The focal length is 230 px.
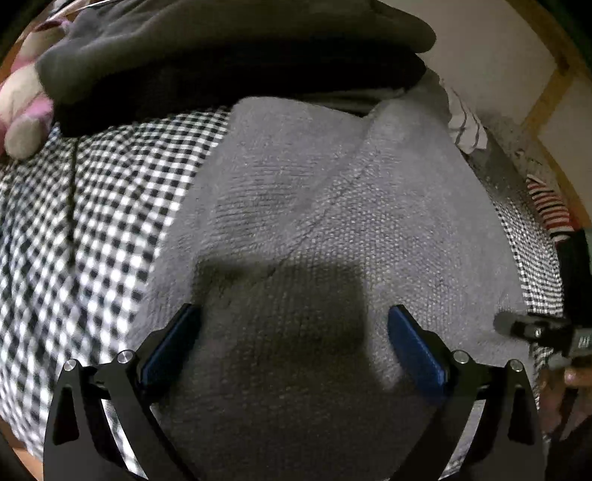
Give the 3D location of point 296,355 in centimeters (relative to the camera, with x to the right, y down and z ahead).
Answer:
(0.0, 4.8, 8.9)

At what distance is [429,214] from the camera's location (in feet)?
0.455

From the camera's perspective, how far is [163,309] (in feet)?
0.322

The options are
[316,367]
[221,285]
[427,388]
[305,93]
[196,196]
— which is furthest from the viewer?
[305,93]

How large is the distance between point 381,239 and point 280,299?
0.066m

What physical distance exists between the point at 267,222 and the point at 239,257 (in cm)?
2.5

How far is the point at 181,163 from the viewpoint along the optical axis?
0.604ft

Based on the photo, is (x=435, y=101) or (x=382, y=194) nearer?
(x=382, y=194)

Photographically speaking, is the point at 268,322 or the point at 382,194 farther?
the point at 382,194

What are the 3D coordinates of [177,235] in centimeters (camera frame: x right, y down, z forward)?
(-6.8, -0.3, 12.1)

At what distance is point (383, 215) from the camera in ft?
0.435

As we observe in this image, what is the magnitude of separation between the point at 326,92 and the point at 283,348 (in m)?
0.330

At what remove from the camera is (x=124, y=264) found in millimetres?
118

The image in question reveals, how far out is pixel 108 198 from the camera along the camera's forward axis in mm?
133

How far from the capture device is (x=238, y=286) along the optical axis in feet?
0.351

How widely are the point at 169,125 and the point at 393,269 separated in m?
0.259

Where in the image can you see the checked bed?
(102, 207)

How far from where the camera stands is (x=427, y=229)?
132 mm
